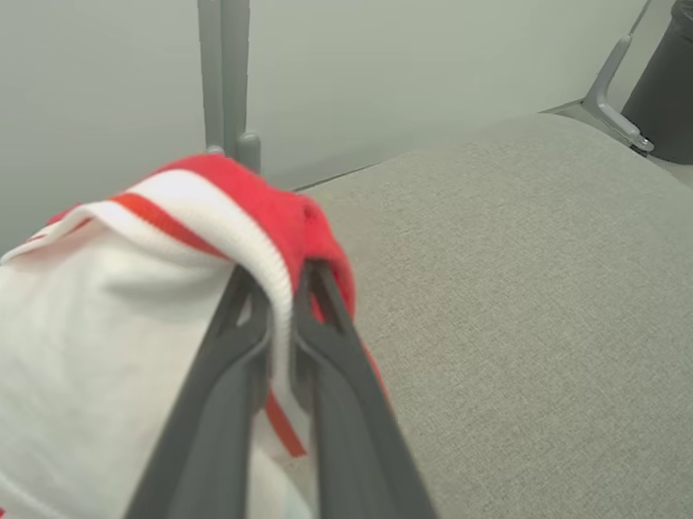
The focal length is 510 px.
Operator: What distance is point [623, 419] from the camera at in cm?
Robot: Around 42.8 cm
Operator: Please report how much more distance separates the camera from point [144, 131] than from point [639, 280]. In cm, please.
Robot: Around 12.2 cm
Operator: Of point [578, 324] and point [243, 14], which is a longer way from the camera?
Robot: Point [243, 14]
